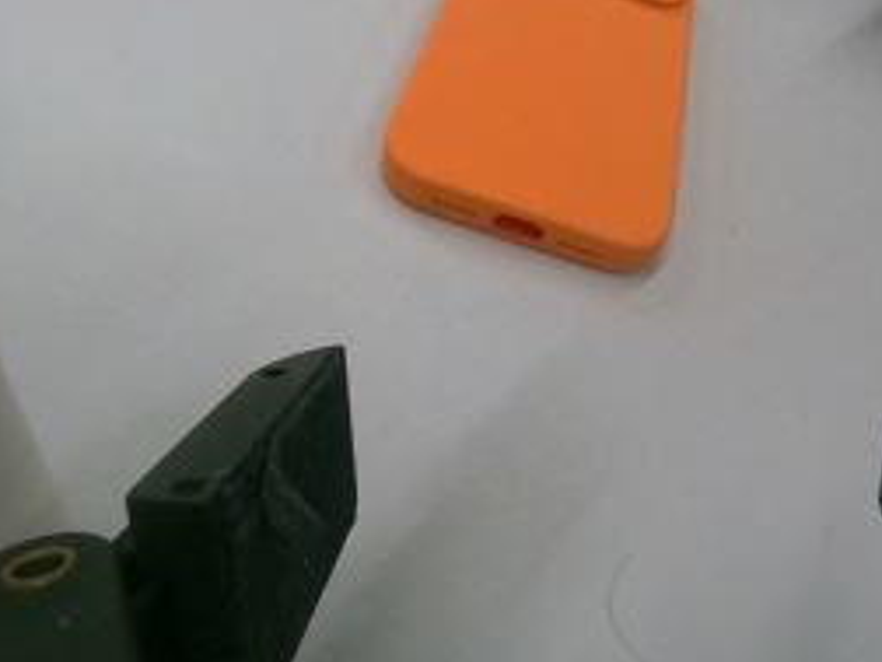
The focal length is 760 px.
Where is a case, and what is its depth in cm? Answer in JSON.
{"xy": [547, 110], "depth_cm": 20.0}
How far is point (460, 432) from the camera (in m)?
0.156
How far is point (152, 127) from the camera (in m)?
0.176
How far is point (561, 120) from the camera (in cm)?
19.9
